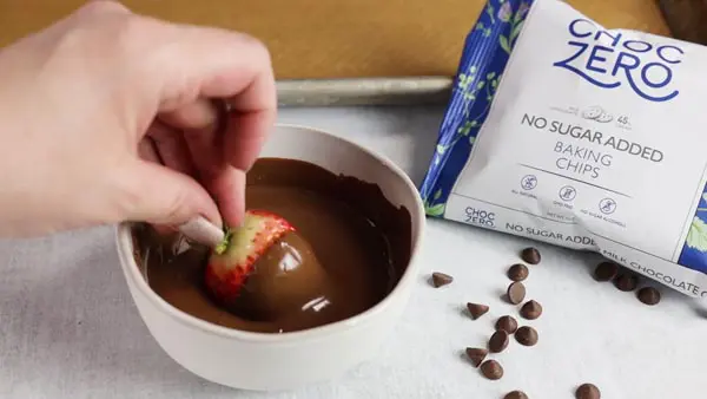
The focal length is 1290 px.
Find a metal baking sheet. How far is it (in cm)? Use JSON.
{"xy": [364, 91], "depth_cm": 66.0}
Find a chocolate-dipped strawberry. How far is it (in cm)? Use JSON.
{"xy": [264, 269], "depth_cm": 52.0}
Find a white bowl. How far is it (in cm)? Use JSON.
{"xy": [286, 347], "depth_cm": 47.5}
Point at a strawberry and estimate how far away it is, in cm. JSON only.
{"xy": [243, 253], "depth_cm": 52.3}
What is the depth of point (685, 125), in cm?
58.9
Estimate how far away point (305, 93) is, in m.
0.654
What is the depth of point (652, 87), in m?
0.596
